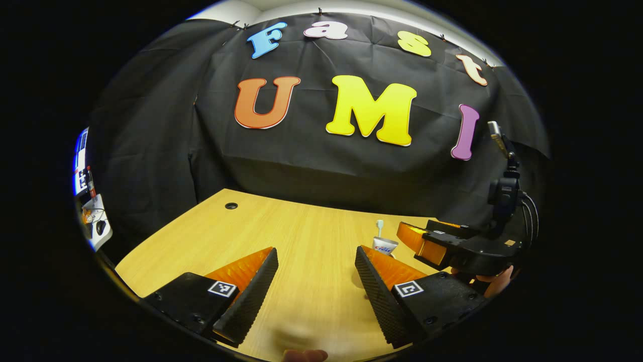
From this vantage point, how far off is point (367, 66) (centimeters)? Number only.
43.2
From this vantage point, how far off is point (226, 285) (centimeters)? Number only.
6.4
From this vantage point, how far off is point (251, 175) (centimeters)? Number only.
63.2
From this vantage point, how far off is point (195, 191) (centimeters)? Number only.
60.3
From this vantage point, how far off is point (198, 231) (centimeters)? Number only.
32.8
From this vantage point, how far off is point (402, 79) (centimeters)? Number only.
42.4
